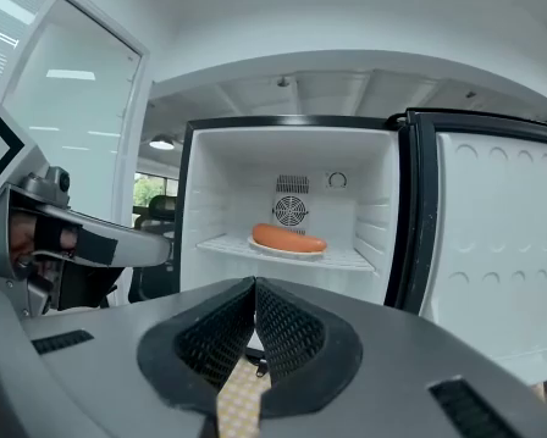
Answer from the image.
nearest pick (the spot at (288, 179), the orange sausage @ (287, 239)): The orange sausage @ (287, 239).
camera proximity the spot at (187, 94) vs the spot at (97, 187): The spot at (97, 187).
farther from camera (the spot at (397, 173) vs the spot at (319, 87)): The spot at (319, 87).
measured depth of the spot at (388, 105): 2.68 m.
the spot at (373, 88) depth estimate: 2.37 m.
